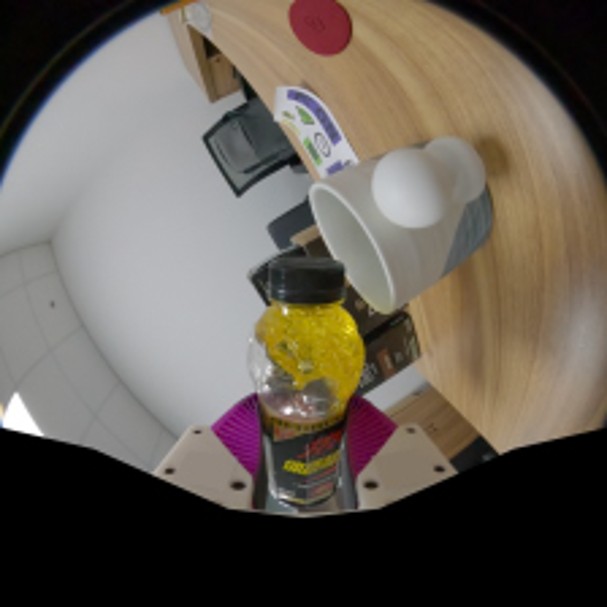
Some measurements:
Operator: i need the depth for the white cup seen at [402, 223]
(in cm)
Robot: 7.9 centimeters
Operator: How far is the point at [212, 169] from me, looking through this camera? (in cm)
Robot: 125.2 centimeters
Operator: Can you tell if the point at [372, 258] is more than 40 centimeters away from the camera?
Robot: nope
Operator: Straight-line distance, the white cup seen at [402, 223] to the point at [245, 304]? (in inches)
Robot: 60.6 inches
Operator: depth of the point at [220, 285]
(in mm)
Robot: 1488 millimeters
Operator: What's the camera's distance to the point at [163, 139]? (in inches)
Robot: 43.0 inches
